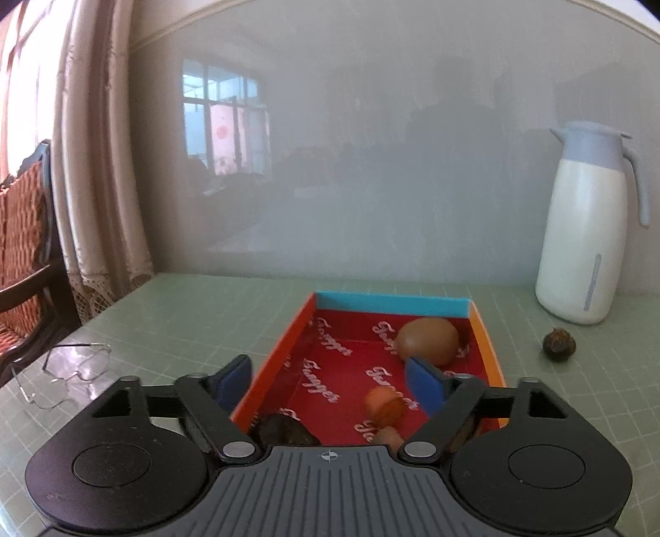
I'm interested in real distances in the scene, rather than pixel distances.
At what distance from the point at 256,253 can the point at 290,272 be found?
7.5 cm

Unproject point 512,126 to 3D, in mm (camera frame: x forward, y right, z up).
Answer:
(374, 274, 218)

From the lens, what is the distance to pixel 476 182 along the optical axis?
420 mm

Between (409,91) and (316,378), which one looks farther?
(409,91)

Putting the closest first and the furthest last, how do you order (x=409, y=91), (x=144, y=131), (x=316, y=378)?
(x=316, y=378), (x=409, y=91), (x=144, y=131)

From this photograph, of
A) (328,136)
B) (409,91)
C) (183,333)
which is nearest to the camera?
(183,333)

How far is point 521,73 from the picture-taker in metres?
0.34

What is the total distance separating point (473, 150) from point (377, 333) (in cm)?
30.9

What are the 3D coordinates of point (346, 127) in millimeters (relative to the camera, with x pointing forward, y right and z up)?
(446, 26, 220)

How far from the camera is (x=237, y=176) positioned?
520mm

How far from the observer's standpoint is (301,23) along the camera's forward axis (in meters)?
0.40

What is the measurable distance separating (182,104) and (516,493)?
67.1 cm

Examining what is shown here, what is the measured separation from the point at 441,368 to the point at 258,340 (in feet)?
0.67

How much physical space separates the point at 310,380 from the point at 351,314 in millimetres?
86

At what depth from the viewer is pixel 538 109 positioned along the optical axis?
0.35m

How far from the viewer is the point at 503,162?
1.302 feet

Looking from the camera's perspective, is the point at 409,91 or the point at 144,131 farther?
the point at 144,131

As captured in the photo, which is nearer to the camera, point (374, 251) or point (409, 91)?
point (409, 91)

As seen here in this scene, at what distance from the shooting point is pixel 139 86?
1.654ft

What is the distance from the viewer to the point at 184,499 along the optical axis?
0.131ft

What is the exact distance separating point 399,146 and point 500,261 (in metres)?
0.24

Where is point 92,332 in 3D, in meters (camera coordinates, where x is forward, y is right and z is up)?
(0.356, -0.357, -0.090)

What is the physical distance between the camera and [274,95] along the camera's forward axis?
1.489 feet
